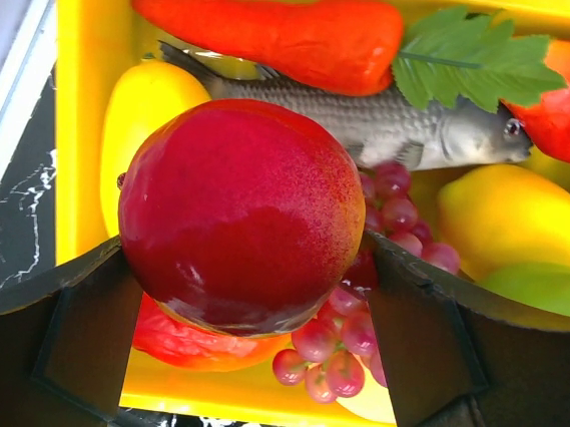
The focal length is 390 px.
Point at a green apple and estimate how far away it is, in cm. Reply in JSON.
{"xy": [544, 286], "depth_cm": 15.9}
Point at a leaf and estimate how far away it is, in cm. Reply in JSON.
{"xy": [455, 53], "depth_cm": 15.6}
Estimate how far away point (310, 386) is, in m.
0.19
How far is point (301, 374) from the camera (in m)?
0.19
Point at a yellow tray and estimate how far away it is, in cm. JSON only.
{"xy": [101, 33], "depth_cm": 18.6}
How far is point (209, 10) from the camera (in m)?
0.20
